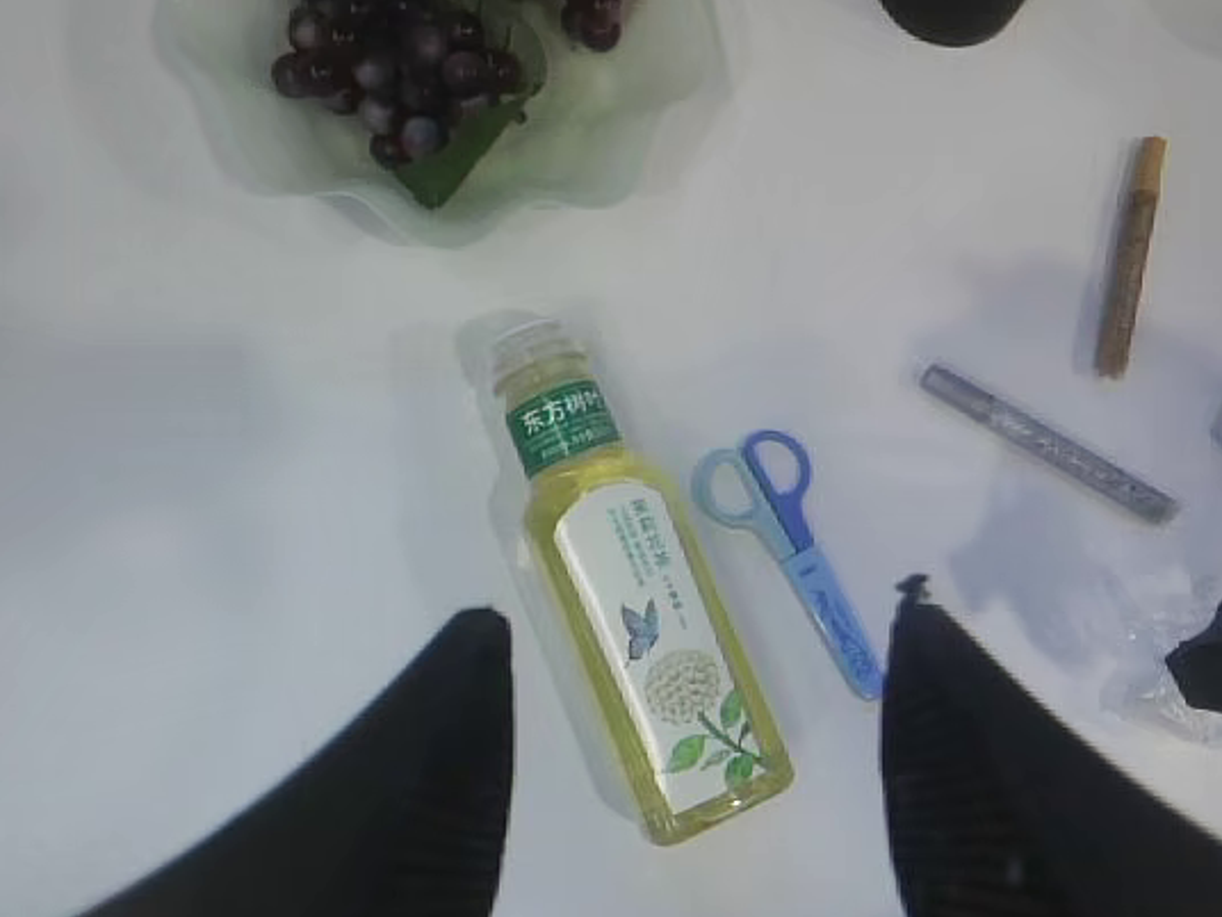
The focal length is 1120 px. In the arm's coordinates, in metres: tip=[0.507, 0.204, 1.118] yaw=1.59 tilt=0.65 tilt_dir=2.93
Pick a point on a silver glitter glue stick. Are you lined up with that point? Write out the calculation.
Silver glitter glue stick: at (1045, 441)
Where the gripper would land, going straight down: (540, 689)
Gap right in the image: about 0.223 m
Gap up in the image: about 0.112 m
Image right, in the arm's axes = (cos(yaw), sin(yaw)) = (cos(1.59), sin(1.59)) = (-0.019, 1.000)
Image up, in the arm's axes = (-sin(yaw), cos(yaw)) = (-1.000, -0.019)
Move = gap right * image right + gap up * image up = 0.223 * (-0.019, 1.000) + 0.112 * (-1.000, -0.019) = (-0.116, 0.221) m
New position = tip + move = (0.507, 0.204) + (-0.116, 0.221) = (0.391, 0.425) m
Distance to move = sqrt((-0.116)^2 + 0.221^2) = 0.250 m
Lined up (within 0.02 m)? 0.250 >= 0.02, so no
